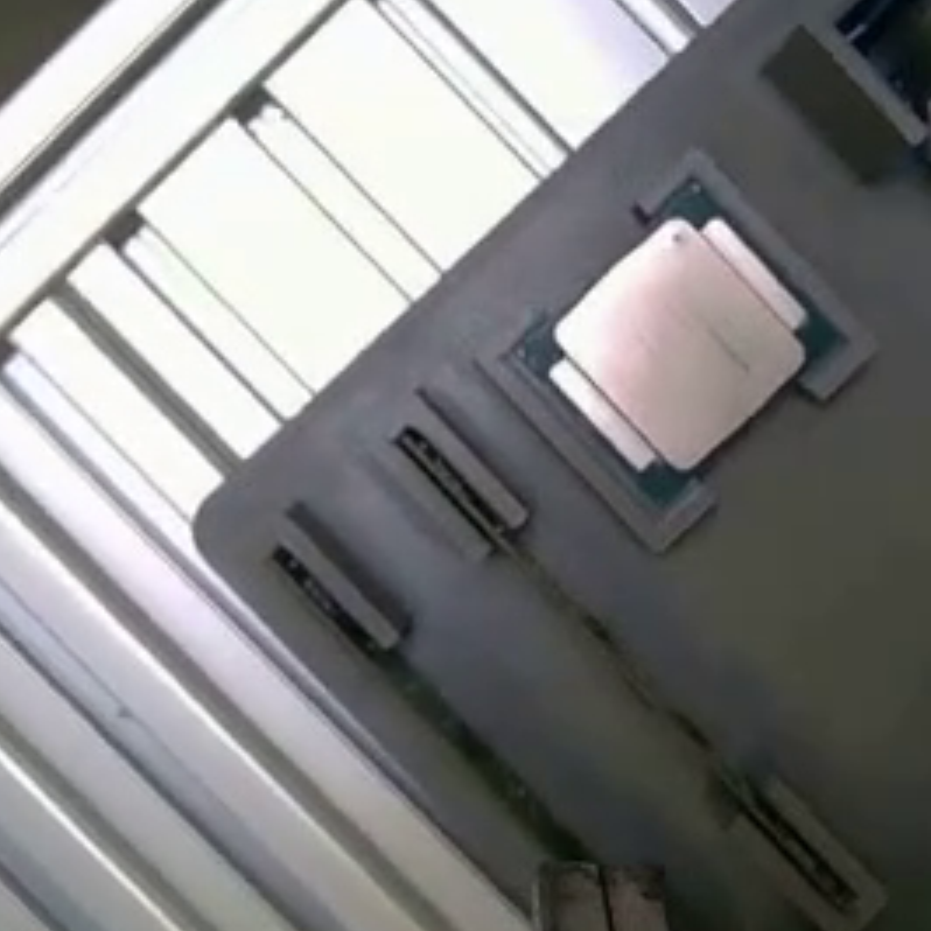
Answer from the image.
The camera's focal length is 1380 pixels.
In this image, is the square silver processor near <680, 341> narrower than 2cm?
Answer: no
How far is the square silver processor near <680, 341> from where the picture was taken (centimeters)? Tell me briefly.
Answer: 28.7cm or so.
